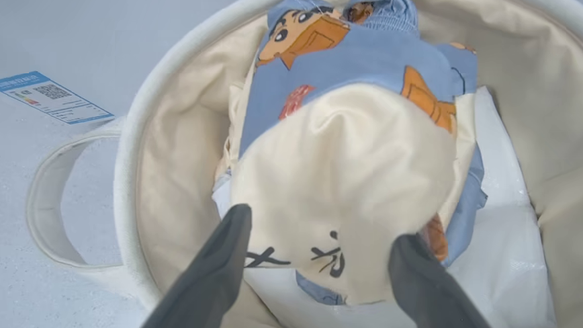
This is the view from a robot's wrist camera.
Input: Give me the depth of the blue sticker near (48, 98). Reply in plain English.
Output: From where the picture was taken, the blue sticker near (48, 98) is about 412 mm away.
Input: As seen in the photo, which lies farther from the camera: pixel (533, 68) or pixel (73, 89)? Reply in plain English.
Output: Of pixel (533, 68) and pixel (73, 89), the camera is farther from pixel (73, 89).
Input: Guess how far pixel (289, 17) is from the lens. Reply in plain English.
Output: The estimated depth of pixel (289, 17) from the camera is 181 mm.
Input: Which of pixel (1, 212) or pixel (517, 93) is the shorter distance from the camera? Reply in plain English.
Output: Of pixel (1, 212) and pixel (517, 93), the camera is closer to pixel (517, 93).
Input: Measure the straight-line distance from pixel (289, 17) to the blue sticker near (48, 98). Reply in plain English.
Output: The straight-line distance between pixel (289, 17) and the blue sticker near (48, 98) is 363 mm.
